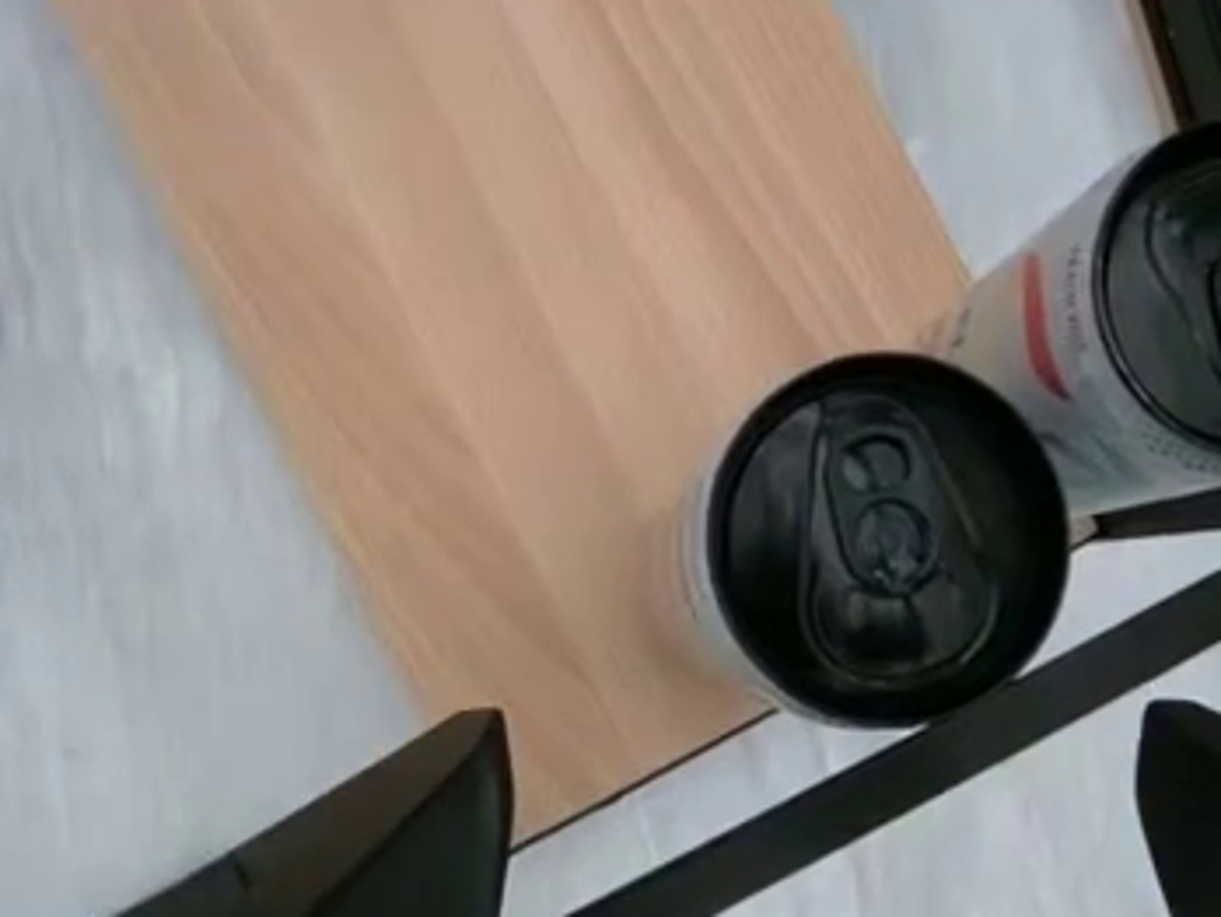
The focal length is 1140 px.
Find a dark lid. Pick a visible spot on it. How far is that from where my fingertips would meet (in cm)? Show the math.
Where the fingertips would meet: at (820, 780), depth ~ 10.9 cm
Dark lid: at (886, 533), depth ~ 16.4 cm
Ahead = object depth - fingertip depth = 16.4 - 10.9 = 5.5 cm
Right of the fingertips ~ 1.5 cm
Down from the fingertips ~ -2.6 cm
Total distance = sqrt(ahead**2 + right**2 + down**2) = sqrt(5.5**2 + 1.5**2 + (-2.6)**2) = 6.3 cm
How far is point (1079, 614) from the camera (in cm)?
37.5
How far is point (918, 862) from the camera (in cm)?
36.5
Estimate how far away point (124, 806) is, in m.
0.34
